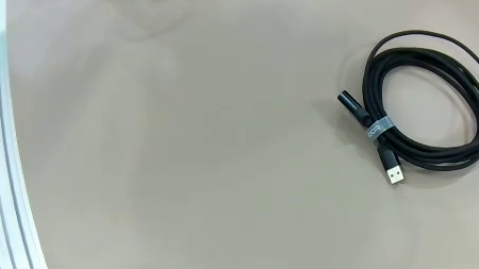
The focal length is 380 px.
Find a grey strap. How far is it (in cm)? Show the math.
Pixel: (384, 124)
Endpoints: (369, 136), (390, 118)
Apparent size = sqrt((390 - 369)**2 + (136 - 118)**2) = 28 px
Physical size ~ 2.3 cm
Depth = focal length * physical size / apparent size = 380 * 2.3 / 28 = 31.2 cm
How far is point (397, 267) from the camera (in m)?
0.29
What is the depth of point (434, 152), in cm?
30.2
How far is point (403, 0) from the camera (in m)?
0.38
